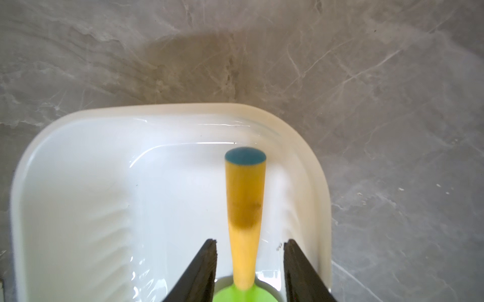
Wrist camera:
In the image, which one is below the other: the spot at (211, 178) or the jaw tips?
the jaw tips

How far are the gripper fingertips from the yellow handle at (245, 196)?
28 mm

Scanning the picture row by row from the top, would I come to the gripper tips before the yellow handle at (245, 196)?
no

